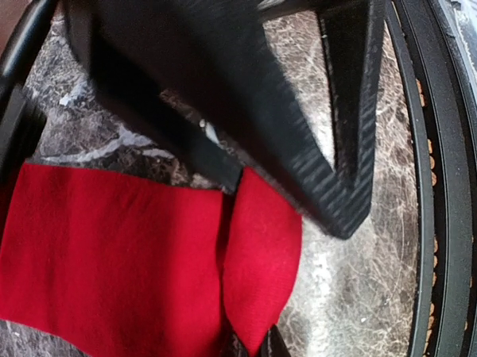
1. Pulling the sock seen at (119, 278) toward the side edge of the photo it's farthest from: right or left?
1) left 2) right
2)
2. If an object at the centre and the sock seen at (119, 278) were listed from right to left, would the sock seen at (119, 278) be listed before or after the centre object?
1) after 2) before
1)
